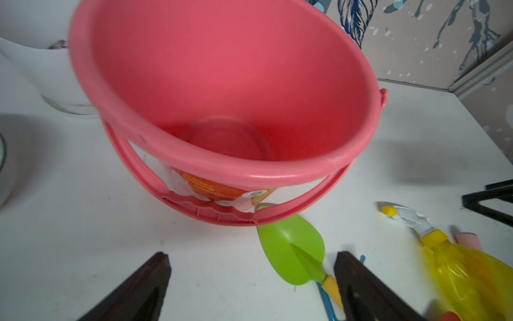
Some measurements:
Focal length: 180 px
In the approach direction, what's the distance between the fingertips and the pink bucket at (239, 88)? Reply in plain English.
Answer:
Close to 21.8 cm.
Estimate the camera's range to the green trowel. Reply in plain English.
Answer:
It's 24.5 cm away.
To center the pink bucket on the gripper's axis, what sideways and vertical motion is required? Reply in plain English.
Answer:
2.0 cm left and 5.2 cm up.
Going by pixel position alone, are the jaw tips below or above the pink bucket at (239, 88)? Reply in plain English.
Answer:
In the image, the jaw tips are below the pink bucket at (239, 88).
